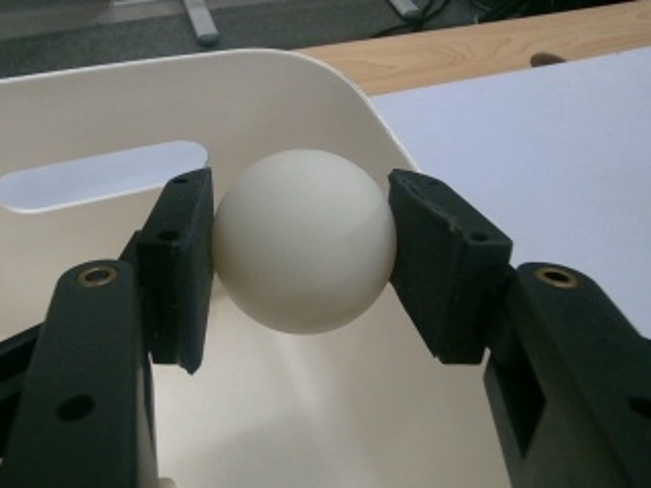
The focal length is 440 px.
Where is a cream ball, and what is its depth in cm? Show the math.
Location: (304, 242)
Edge pixels: (214, 240), (395, 240)
Size in the image = 395 - 214 = 181 px
Physical size ≈ 4.3 cm
Depth = focal length * physical size / size in the image = 440 * 4.3 / 181 = 10.5 cm
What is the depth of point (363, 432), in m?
0.22
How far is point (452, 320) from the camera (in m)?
0.08
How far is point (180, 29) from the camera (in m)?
1.51
